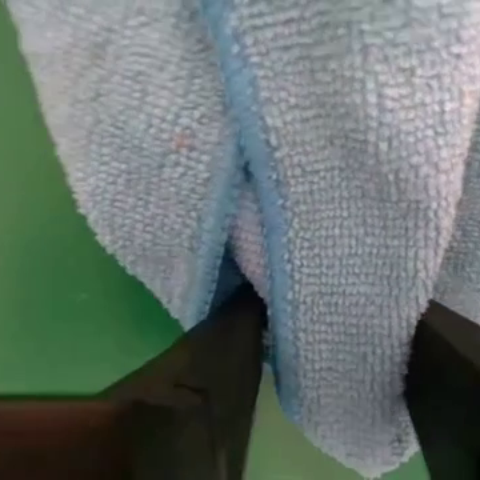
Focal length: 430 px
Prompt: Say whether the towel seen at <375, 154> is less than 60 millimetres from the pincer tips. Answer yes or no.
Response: yes

